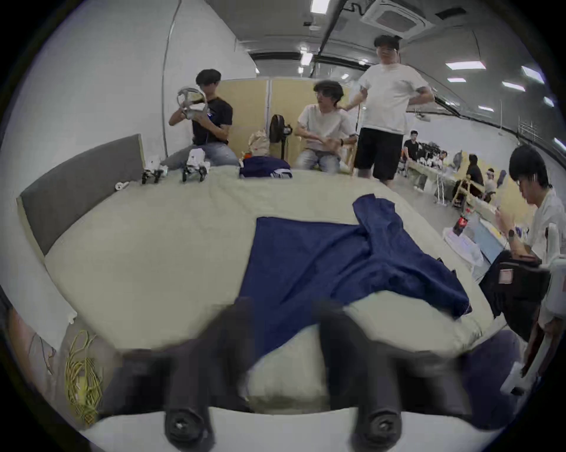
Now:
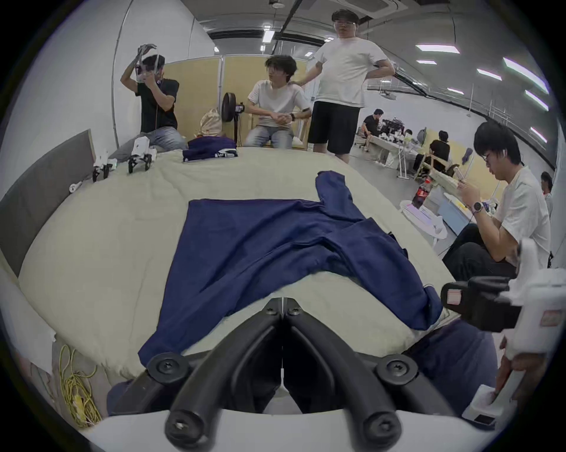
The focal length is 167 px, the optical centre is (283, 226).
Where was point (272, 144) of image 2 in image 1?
[320, 167]
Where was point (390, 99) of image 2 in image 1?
[425, 121]
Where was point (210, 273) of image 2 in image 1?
[288, 287]
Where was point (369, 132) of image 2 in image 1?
[409, 157]
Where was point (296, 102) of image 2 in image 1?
[343, 127]
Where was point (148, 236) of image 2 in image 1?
[214, 245]
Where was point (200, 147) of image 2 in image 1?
[256, 166]
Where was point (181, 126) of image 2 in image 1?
[231, 143]
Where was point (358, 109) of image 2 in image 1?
[402, 135]
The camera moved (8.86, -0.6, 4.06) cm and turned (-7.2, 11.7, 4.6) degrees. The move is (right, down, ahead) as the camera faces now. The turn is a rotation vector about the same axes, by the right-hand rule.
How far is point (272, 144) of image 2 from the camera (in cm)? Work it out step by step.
In image 1: (320, 167)
Lens distortion: too large to triangulate
Estimated depth ~ 132.4 cm
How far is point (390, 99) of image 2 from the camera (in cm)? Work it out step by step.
In image 1: (425, 121)
Lens distortion: too large to triangulate
Estimated depth ~ 505.1 cm
